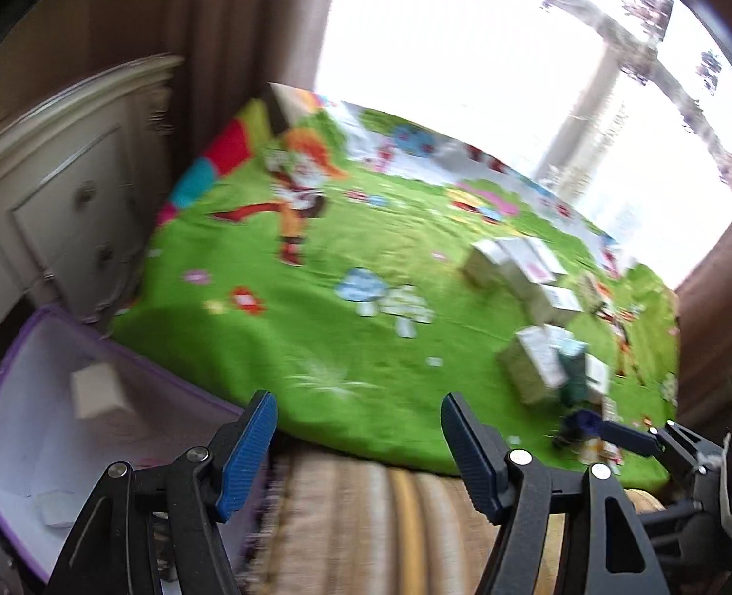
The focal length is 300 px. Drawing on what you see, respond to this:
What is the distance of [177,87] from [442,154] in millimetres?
540

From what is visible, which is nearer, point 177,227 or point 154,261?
point 154,261

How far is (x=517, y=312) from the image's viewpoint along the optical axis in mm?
353

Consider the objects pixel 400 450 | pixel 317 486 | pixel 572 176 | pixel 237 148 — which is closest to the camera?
pixel 317 486

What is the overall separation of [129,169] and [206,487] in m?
0.509

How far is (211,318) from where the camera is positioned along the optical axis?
216mm

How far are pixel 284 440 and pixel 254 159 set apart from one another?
0.331 meters

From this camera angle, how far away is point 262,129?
337mm

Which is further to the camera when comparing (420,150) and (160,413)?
(420,150)

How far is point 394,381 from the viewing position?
250 mm

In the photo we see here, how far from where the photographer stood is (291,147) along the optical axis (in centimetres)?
38.8

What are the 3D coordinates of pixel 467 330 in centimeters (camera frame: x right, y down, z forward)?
(11.0, 3.4, 31.1)

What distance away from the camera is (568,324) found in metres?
0.355

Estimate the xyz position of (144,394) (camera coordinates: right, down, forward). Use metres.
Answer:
(-0.218, 0.092, 0.226)

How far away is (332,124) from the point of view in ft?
1.547

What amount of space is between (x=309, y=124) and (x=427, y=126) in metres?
0.320

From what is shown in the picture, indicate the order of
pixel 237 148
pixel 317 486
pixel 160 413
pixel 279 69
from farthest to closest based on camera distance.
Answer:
pixel 279 69 → pixel 237 148 → pixel 160 413 → pixel 317 486

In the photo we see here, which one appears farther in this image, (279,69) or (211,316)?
(279,69)

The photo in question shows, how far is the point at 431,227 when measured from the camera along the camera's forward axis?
0.423 m

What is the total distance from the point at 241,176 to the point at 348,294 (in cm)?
20.4

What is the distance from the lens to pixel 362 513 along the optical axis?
150mm

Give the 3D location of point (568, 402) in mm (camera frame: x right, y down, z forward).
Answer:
(223, 110, 259)

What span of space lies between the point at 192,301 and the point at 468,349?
264 millimetres
